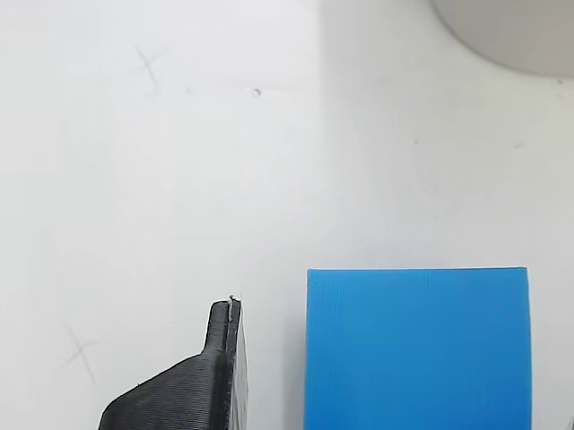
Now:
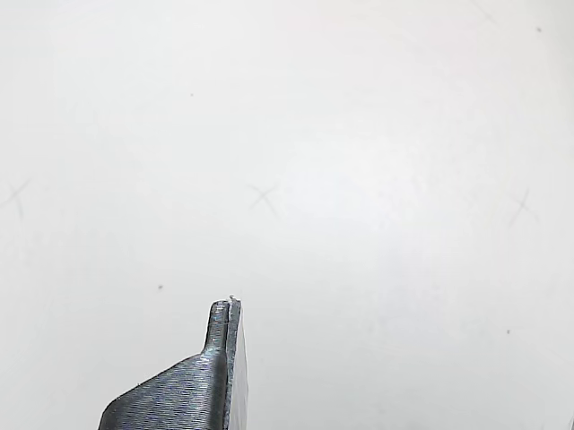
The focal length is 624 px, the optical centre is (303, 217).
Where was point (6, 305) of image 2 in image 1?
out of view
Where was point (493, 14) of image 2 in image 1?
out of view
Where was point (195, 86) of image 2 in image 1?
out of view
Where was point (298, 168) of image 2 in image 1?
out of view
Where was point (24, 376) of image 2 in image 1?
out of view
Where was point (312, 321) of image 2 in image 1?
out of view
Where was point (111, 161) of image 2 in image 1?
out of view
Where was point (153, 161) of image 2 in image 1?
out of view
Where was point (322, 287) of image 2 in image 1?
out of view
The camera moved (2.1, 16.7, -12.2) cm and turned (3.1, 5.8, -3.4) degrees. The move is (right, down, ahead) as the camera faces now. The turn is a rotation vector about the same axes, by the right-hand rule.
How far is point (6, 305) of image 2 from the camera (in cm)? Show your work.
Same point in image 1: out of view, so can't triangulate
Depth by eye ≈ 21.6 cm
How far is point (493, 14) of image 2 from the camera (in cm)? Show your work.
Same point in image 1: out of view, so can't triangulate
Depth by eye ≈ 28.4 cm
